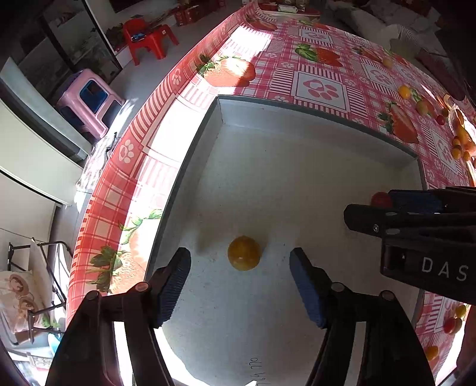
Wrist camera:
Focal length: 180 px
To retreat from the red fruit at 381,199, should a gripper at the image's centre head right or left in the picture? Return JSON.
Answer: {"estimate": "left"}
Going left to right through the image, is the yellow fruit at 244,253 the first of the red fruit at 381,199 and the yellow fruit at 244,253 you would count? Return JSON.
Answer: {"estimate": "yes"}
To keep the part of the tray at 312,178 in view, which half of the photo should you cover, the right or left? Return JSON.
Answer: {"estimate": "left"}
